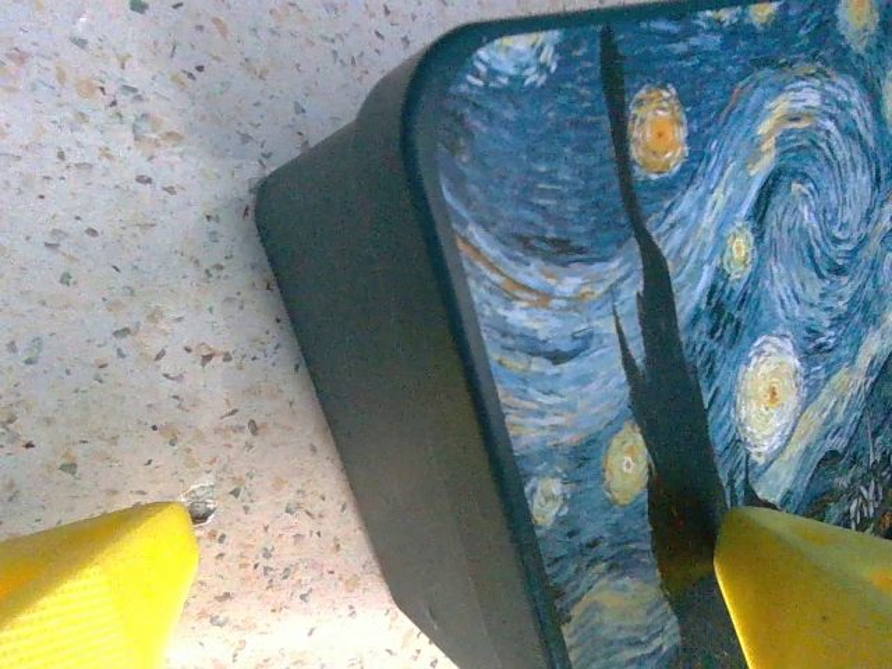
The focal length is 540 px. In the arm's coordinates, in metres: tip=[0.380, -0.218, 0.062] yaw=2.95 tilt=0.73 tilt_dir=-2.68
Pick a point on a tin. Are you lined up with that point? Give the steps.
Tin: at (406, 420)
Where the gripper would land if it went straight down: (453, 533)
Offset right in the picture ≈ -0.010 m
Offset up in the picture ≈ 0.021 m
Picture right, in the arm's axes = (cos(yaw), sin(yaw)) = (cos(2.95), sin(2.95)) = (-0.982, 0.190)
Picture up, in the arm's axes = (-sin(yaw), cos(yaw)) = (-0.190, -0.982)
Move = offset right · picture right + offset up · picture up = -0.010 · (-0.982, 0.190) + 0.021 · (-0.190, -0.982) = (0.006, -0.023) m
Target = tip + move = (0.380, -0.218) + (0.006, -0.023) = (0.386, -0.241) m
Distance to move = √(0.006² + (-0.023)²) = 0.024 m
Lined up (within 0.02 m)? 0.024 ≥ 0.02, so no
